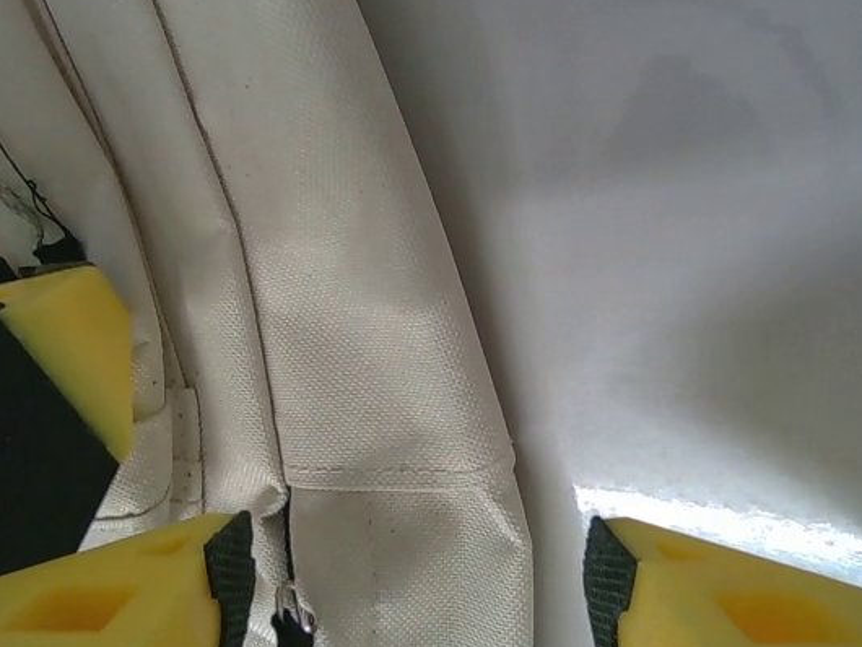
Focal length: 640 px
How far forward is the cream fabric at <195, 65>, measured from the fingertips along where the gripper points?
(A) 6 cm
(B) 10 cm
A
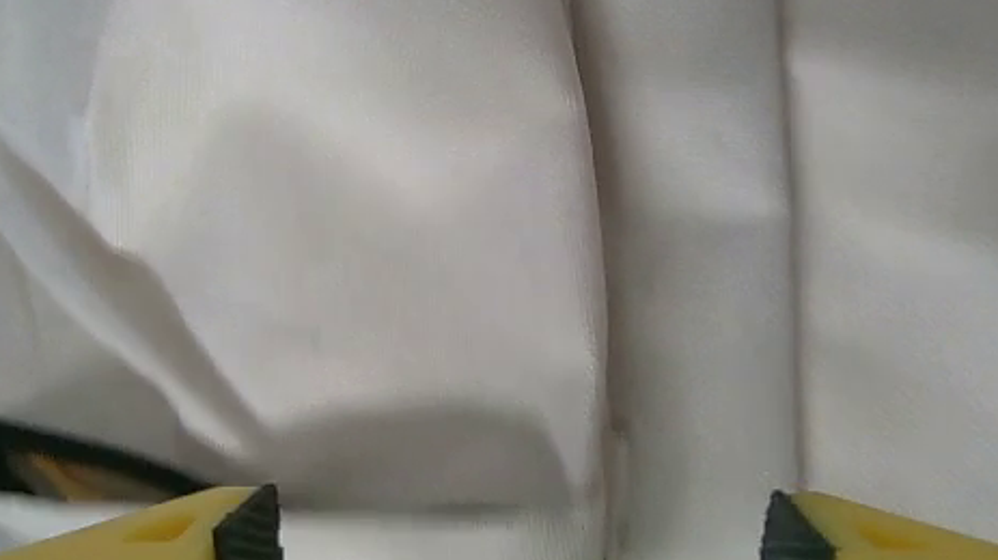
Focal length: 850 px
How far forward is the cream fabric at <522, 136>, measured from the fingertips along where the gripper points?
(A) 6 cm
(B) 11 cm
A
